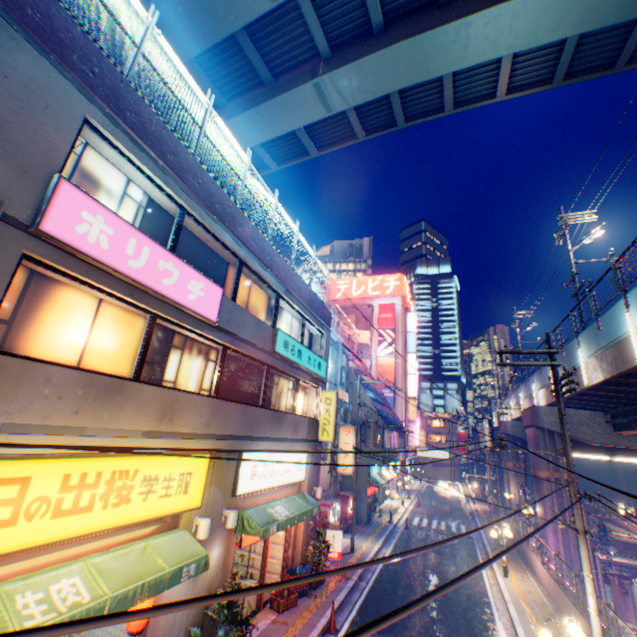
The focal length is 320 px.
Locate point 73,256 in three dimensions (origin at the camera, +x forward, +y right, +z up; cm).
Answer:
(571, -440, 112)

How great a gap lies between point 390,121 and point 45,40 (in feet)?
61.7

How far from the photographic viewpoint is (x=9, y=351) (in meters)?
4.91

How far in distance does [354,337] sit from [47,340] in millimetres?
42464

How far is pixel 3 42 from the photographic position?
491 centimetres

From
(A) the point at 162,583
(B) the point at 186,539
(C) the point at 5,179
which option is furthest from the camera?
(B) the point at 186,539

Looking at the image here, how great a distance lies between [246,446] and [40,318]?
22.1ft

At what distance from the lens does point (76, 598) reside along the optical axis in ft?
16.8

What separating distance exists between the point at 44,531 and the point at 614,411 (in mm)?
26426

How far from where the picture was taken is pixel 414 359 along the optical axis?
1976 inches

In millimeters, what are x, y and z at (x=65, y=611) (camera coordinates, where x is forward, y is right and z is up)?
(4836, -3846, -4451)

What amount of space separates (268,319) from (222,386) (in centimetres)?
378

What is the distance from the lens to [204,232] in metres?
9.48

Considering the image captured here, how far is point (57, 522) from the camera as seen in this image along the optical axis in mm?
5402

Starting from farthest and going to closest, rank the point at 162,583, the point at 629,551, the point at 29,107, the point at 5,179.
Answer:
the point at 629,551, the point at 162,583, the point at 29,107, the point at 5,179

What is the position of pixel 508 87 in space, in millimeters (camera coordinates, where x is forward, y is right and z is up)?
(17469, 10399, 12692)

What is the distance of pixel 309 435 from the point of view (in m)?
15.1

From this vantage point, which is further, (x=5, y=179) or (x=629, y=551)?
(x=629, y=551)

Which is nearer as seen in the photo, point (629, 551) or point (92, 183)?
point (92, 183)

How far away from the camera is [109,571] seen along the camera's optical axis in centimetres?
587

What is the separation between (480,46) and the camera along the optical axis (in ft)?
47.1

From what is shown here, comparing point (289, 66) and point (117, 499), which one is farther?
point (289, 66)

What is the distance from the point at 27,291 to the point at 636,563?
34.7 m
